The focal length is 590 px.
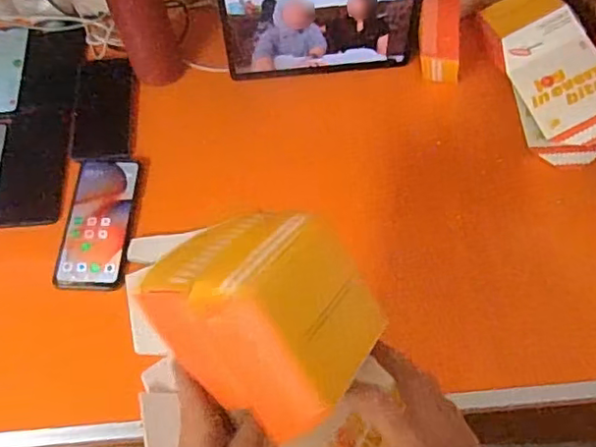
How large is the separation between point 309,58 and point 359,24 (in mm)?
82

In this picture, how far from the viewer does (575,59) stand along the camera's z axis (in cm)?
72.3

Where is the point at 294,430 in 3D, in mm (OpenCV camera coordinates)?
(-2, 125, 367)

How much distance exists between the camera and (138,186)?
2.421ft

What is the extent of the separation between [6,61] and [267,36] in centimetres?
37.1

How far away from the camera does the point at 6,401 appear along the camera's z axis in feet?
4.253

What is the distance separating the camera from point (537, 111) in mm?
734

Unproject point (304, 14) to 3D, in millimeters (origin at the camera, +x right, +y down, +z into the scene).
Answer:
(9, -254, 709)

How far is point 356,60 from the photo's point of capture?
79.1 centimetres

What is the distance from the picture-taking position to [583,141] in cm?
71.5

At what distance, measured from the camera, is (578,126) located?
71.6 centimetres

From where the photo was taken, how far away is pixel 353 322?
0.391 metres

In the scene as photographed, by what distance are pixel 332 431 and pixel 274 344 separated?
3.66 inches

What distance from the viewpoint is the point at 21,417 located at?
4.234 feet

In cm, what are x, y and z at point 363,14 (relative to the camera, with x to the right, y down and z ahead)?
(8.3, -26.2, 73.0)
